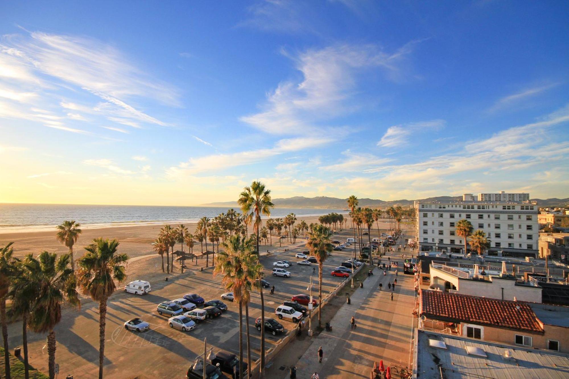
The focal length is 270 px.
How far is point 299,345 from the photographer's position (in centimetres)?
2372

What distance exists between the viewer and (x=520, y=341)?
17.9 metres

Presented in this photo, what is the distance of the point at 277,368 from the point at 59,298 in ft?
50.2

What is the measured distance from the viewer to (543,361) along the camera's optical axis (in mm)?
15227

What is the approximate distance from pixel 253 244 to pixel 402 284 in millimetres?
31459

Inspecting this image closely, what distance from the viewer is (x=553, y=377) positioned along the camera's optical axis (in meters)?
13.8

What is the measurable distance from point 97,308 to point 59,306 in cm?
1809

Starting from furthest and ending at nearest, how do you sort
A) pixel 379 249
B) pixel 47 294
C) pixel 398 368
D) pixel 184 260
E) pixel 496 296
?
pixel 379 249
pixel 184 260
pixel 496 296
pixel 398 368
pixel 47 294

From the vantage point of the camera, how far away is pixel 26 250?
68.6 m

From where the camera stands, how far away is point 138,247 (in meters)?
77.3

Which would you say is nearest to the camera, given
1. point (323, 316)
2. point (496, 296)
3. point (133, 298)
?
point (496, 296)

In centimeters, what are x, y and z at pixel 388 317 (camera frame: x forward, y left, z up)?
(2975, -1136, -1401)

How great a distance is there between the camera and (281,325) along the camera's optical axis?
26.6m

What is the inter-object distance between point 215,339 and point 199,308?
617 centimetres

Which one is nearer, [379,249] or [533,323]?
[533,323]

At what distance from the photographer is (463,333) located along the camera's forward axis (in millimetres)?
19125

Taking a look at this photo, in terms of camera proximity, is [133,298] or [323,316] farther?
[133,298]

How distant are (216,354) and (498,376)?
59.3ft

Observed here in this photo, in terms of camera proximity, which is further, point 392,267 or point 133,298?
point 392,267

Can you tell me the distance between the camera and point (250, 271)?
18391 mm

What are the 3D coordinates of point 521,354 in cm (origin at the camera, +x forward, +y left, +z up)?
(1585, -1377, -964)

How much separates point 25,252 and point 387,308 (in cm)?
8019

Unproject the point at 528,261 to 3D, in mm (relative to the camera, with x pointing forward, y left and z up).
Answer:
(43531, -39034, -11503)
